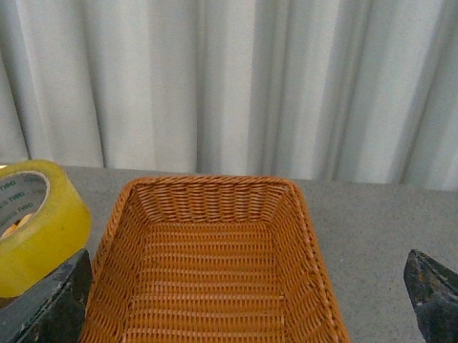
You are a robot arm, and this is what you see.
the tape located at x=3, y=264 lateral offset relative to the gripper:
left 16 centimeters
fingertip distance (the brown basket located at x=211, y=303):
34 centimeters
remaining gripper advance to the tape:
13 centimeters
EE-frame vertical error the tape:
down 13 centimeters
